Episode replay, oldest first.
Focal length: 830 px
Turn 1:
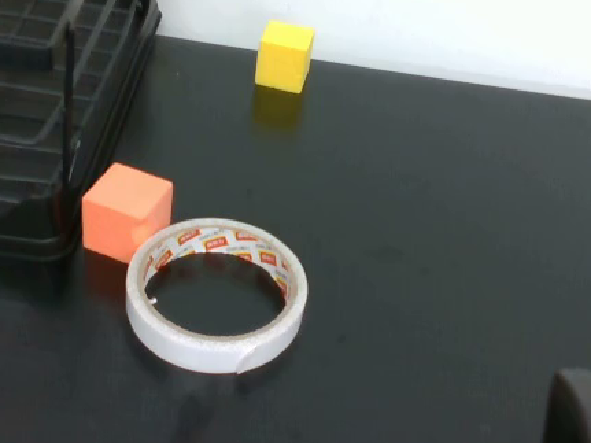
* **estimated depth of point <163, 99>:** 58.6 centimetres
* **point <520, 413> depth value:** 43.1 centimetres
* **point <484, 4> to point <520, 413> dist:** 36.4 centimetres
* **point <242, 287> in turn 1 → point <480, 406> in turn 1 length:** 14.0 centimetres
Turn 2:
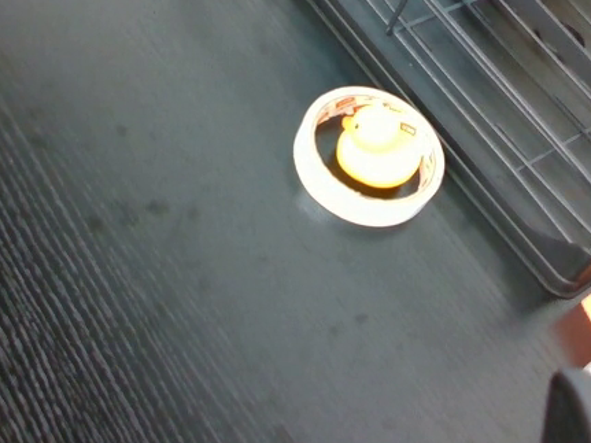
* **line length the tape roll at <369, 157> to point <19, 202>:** 19.9 centimetres
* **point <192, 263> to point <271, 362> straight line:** 6.8 centimetres
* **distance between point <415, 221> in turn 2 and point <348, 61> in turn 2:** 12.3 centimetres
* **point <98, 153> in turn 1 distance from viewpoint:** 50.7 centimetres
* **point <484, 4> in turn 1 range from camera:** 67.1 centimetres
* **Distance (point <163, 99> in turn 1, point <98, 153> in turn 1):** 9.4 centimetres
